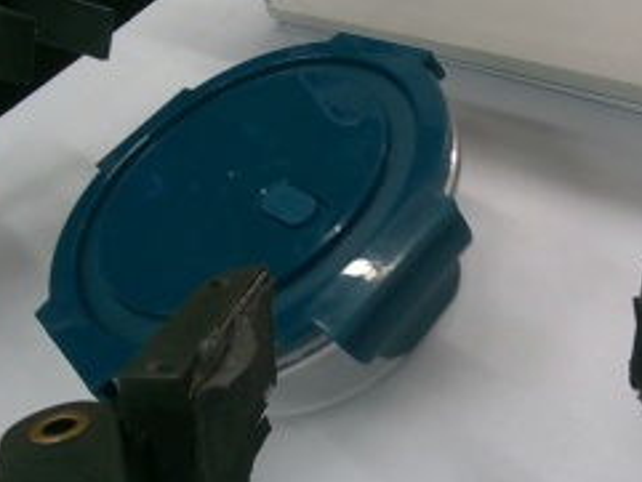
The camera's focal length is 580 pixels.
closer to camera: point (590,475) or point (241,219)? Tell me briefly.
Answer: Should be point (590,475).
Which is the more faraway one, the lid at (273,206) or point (387,27)? Answer in a sentence.
Answer: It would be point (387,27).
What's the distance to point (536,430) from the camera position, in cm? Answer in a sentence.
Answer: The camera is 17.2 cm from point (536,430).
Determine whether point (211,238) is positioned farther from the camera than point (30,456).
Answer: yes
camera to point (355,67) distance pls
Use cm. Tell me briefly.
Answer: Somewhere near 21.3 cm.
If you stretched a string from point (30,456) straight to the lid at (273,206), how long would it be, in cm? Tell me briefly.
Answer: About 12.2 cm, straight-line.
Let me check the distance from point (536,430) to point (387,27). Use cm. Tell me briefly.
Answer: Straight line: 23.8 cm.
